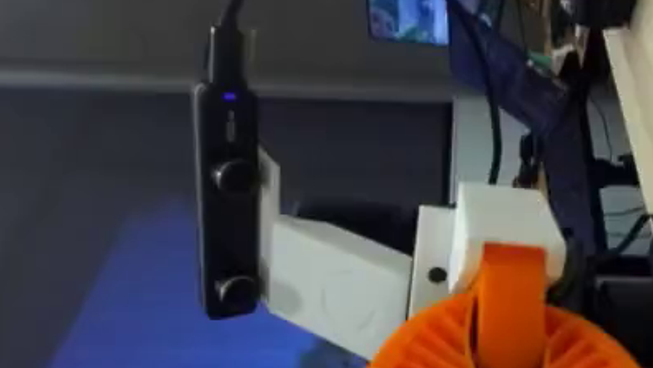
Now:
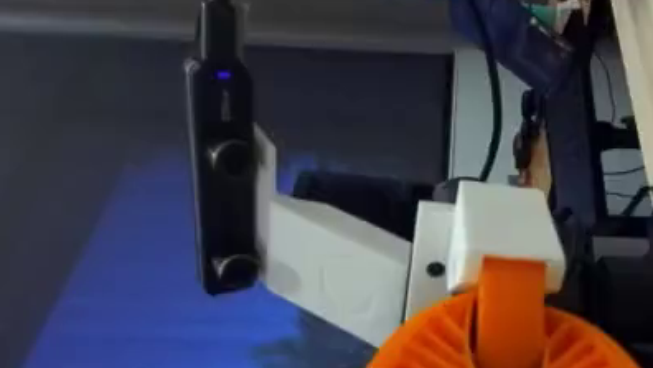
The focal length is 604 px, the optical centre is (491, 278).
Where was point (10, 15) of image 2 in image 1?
[23, 72]
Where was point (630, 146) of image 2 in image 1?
[629, 182]
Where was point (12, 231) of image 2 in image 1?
[16, 281]
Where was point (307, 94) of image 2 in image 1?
[310, 143]
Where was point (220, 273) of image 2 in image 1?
[221, 295]
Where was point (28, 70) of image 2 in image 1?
[39, 124]
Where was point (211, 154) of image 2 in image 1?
[216, 174]
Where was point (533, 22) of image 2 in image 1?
[530, 63]
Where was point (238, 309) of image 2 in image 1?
[239, 354]
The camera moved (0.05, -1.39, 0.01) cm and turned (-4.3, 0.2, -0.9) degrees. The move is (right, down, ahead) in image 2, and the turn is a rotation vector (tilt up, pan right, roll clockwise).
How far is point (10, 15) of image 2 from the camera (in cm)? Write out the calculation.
In image 1: (23, 72)
Lens distortion: small
Without the rotation = (23, 72) rotated by (4.3, -0.2, 0.9) degrees = (9, 12)
Disparity in y = 12 - 15 = -3 px, too small to triangulate
Depth ≈ 325.1 cm
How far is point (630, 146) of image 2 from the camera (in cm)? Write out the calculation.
In image 1: (629, 182)
Lens distortion: small
Without the rotation = (629, 182) rotated by (4.3, -0.2, 0.9) degrees = (631, 137)
Disparity in y = 137 - 146 = -9 px, too small to triangulate
Depth ≈ 100.6 cm
